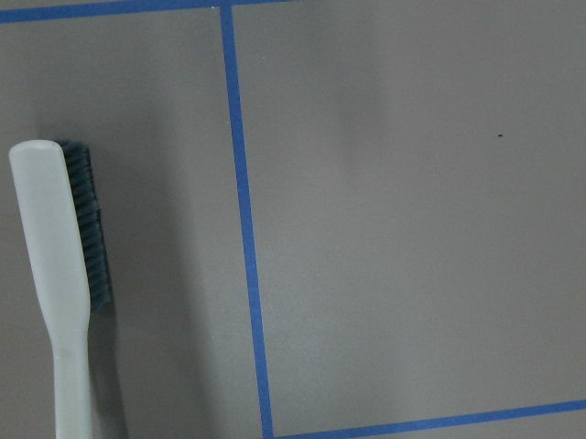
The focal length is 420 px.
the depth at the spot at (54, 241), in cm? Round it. Roughly 31 cm from the viewpoint.
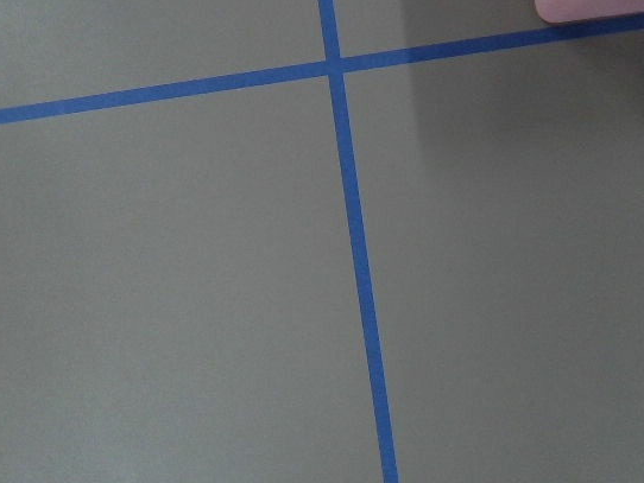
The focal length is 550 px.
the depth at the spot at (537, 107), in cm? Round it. Roughly 36 cm from the viewpoint.
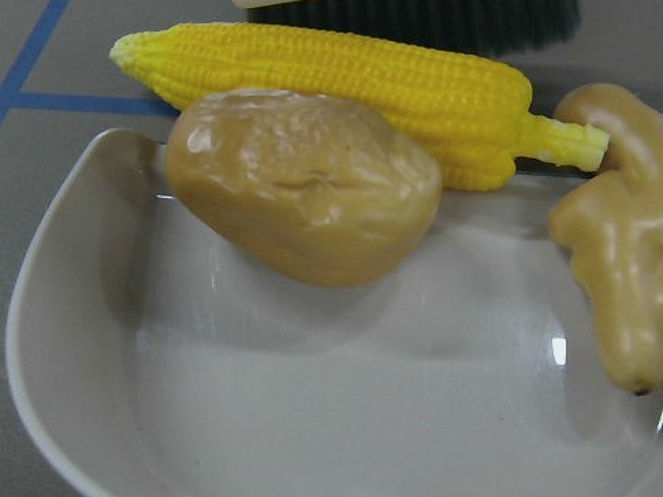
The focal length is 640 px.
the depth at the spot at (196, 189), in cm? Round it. Roughly 20 cm from the viewpoint.
